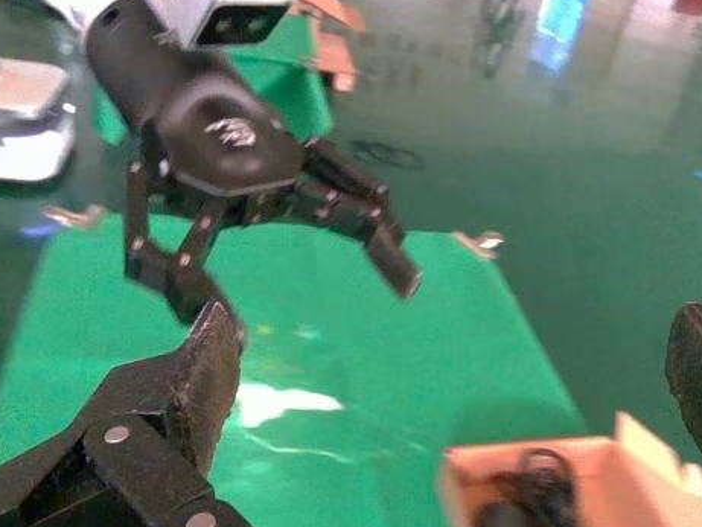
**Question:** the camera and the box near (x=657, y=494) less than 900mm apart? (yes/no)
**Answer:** yes

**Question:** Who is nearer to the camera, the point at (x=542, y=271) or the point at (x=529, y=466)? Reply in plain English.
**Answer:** Should be the point at (x=529, y=466).

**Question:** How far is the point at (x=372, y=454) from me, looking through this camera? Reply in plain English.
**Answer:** I'd estimate 621mm.

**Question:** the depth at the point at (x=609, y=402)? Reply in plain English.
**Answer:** Roughly 1561mm from the viewpoint.

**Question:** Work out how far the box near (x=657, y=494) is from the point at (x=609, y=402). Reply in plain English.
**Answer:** About 1048mm apart.

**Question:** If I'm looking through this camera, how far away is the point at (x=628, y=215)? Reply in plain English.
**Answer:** The depth is 2400mm.

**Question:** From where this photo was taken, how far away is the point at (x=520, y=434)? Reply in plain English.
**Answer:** It's about 671mm away.

